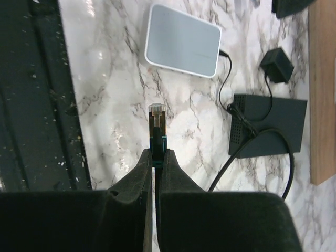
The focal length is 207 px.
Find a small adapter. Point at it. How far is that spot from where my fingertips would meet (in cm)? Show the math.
Where the fingertips would meet: pixel (161, 154), depth ≈ 14.9 cm
Small adapter: pixel (278, 65), depth ≈ 32.5 cm
Ahead = object depth - fingertip depth = 32.5 - 14.9 = 17.6 cm
Right of the fingertips ≈ 17.9 cm
Down from the fingertips ≈ -11.7 cm
Total distance = sqrt(ahead^2 + right^2 + down^2) = sqrt(17.6^2 + 17.9^2 + (-11.7)^2) = 27.7 cm
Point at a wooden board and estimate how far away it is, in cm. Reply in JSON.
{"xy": [323, 89], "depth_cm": 41.6}
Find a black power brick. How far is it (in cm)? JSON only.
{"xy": [268, 126], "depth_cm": 33.4}
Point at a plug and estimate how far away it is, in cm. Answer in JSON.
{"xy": [157, 116], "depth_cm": 13.8}
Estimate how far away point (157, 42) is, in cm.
23.5
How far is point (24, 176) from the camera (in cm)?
21.2
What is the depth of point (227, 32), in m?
0.305
